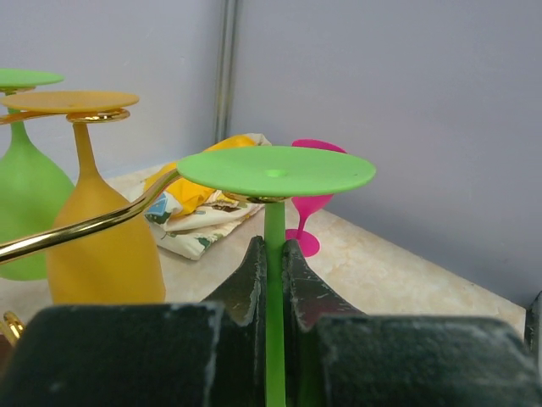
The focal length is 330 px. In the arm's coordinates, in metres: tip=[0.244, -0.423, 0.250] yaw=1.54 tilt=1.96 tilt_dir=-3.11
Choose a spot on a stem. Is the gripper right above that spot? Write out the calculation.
Stem: pixel (273, 228)
Spot straight below the gripper: (277, 246)
Gap right in the image: about -0.004 m
Gap up in the image: about -0.012 m (measured in the arm's xy plane; from this camera angle, the point appears above the landing spot)
Image right, in the arm's axes = (cos(yaw), sin(yaw)) = (cos(1.54), sin(1.54)) = (0.031, 1.000)
Image up, in the arm's axes = (-sin(yaw), cos(yaw)) = (-1.000, 0.031)
Move = gap right * image right + gap up * image up = -0.004 * (0.031, 1.000) + (-0.012) * (-1.000, 0.031) = (0.012, -0.004) m
New position = tip + move = (0.244, -0.423) + (0.012, -0.004) = (0.256, -0.427) m
Distance to move = sqrt(0.012^2 + (-0.004)^2) = 0.013 m
Lined up (within 0.02 m)? 0.013 < 0.02, so yes
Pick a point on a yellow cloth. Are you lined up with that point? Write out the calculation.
Yellow cloth: pixel (190, 194)
Spot straight below the gripper: (277, 246)
Gap right in the image: about -0.114 m
Gap up in the image: about 0.326 m
Image right, in the arm's axes = (cos(yaw), sin(yaw)) = (cos(1.54), sin(1.54)) = (0.031, 1.000)
Image up, in the arm's axes = (-sin(yaw), cos(yaw)) = (-1.000, 0.031)
Move = gap right * image right + gap up * image up = -0.114 * (0.031, 1.000) + 0.326 * (-1.000, 0.031) = (-0.330, -0.104) m
New position = tip + move = (0.244, -0.423) + (-0.330, -0.104) = (-0.086, -0.527) m
Distance to move = sqrt((-0.330)^2 + (-0.104)^2) = 0.346 m
Lined up (within 0.02 m)? 0.346 >= 0.02, so no
